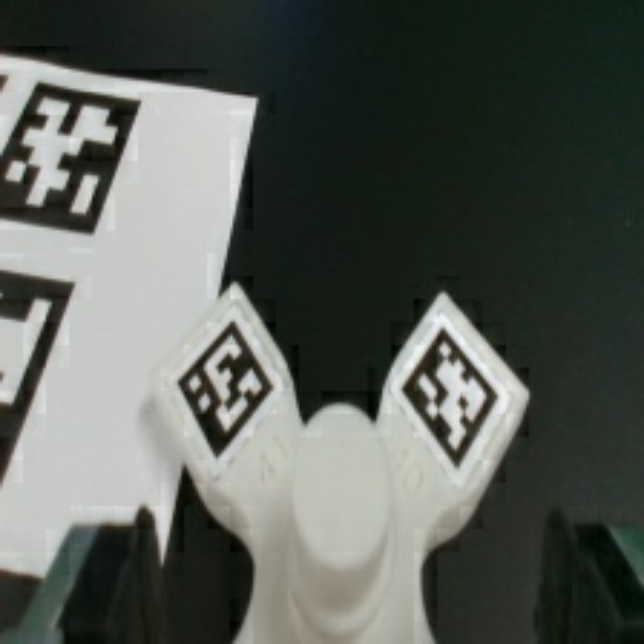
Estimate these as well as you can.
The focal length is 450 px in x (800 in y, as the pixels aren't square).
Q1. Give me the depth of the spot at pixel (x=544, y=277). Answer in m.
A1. 0.166 meters from the camera.

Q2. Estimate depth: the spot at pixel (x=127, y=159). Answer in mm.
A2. I'd estimate 186 millimeters.

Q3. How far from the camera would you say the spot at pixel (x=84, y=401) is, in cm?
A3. It's about 14.2 centimeters away.

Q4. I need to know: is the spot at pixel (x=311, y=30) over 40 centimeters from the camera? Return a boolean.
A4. false

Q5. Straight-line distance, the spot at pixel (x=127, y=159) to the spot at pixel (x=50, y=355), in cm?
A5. Around 5.8 centimeters, point to point.

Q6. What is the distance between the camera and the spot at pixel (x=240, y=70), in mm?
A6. Maybe 212 millimeters.

